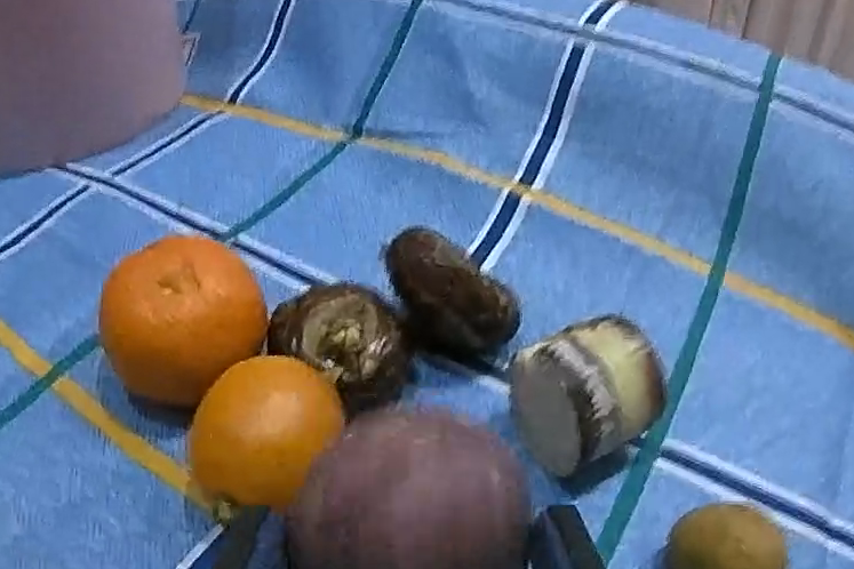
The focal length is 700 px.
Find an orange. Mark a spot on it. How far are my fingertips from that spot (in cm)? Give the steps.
Where the fingertips would meet: at (409, 535), depth ≈ 12.9 cm
Orange: at (182, 310), depth ≈ 16.7 cm
Ahead = object depth − fingertip depth = 16.7 − 12.9 = 3.8 cm
Right of the fingertips ≈ -5.6 cm
Down from the fingertips ≈ -4.4 cm
Straight-line distance = √(ahead² + right² + down²) = √(3.8² + (-5.6)² + (-4.4)²) = 8.1 cm
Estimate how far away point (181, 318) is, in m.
0.166
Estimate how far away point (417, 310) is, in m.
0.189
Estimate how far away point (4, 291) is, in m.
0.215
